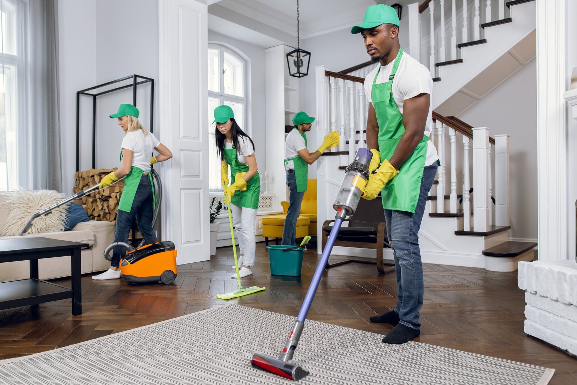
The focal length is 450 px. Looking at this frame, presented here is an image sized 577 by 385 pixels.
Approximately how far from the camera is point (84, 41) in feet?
16.4

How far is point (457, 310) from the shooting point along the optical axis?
8.39ft

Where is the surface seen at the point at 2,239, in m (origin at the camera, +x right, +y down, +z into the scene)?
(-1.88, 0.31, 2.86)

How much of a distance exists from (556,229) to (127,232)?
9.67 ft

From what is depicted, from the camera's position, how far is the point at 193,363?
5.70 ft

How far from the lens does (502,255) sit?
3774mm

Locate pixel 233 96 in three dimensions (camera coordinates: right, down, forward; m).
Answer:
(-0.84, -1.47, 6.86)

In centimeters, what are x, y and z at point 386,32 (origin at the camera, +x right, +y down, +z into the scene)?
(42, -69, 196)

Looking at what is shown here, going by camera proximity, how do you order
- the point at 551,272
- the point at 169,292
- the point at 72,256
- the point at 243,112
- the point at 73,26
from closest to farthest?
the point at 551,272, the point at 72,256, the point at 169,292, the point at 73,26, the point at 243,112

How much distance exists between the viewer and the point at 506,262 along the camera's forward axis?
12.6 ft

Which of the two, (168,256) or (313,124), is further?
(313,124)

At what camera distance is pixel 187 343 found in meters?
1.97

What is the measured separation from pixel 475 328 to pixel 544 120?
1.06m

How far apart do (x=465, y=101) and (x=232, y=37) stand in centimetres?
349

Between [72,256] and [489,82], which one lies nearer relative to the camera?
[72,256]

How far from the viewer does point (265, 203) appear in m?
6.66

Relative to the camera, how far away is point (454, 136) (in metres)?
4.27

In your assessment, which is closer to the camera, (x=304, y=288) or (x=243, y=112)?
(x=304, y=288)

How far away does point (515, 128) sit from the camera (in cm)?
543

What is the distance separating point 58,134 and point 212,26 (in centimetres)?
278

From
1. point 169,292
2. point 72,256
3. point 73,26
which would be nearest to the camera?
point 72,256

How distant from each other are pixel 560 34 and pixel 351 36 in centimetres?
516

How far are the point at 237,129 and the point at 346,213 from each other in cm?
188
